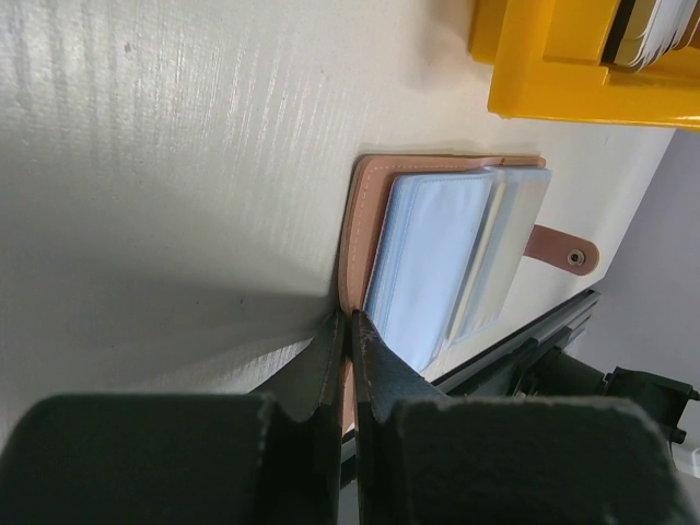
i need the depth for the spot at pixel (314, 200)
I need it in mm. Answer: 115
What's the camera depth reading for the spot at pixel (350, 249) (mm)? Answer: 129
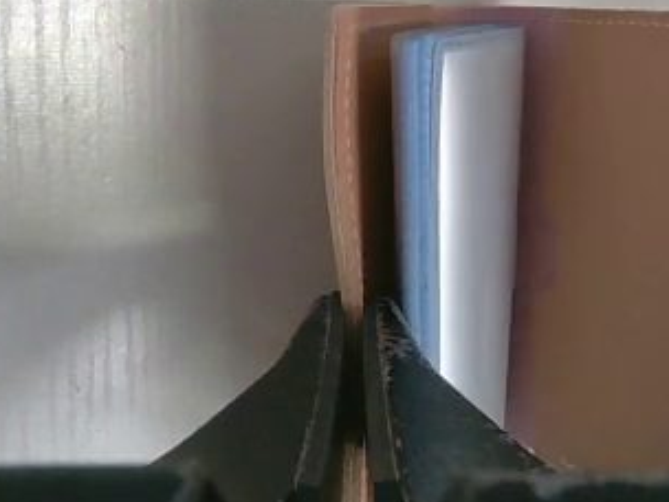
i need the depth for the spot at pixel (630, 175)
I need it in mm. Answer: 165
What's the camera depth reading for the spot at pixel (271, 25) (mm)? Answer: 162
